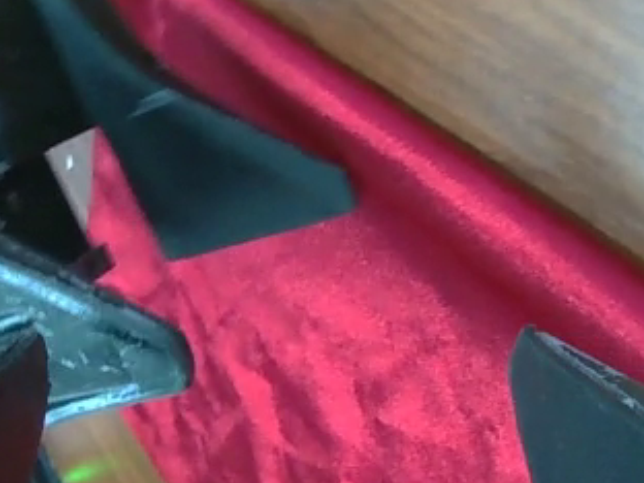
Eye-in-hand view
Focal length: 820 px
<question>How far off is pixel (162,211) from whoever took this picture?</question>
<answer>Close to 0.264 meters.</answer>
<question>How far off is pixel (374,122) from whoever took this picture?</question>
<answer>Close to 0.236 meters.</answer>
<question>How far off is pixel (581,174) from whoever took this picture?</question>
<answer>Close to 0.188 meters.</answer>
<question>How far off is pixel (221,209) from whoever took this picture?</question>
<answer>Close to 0.253 meters.</answer>
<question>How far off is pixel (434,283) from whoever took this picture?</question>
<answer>Close to 0.229 meters.</answer>
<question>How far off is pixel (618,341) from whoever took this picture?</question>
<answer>Close to 0.186 meters.</answer>
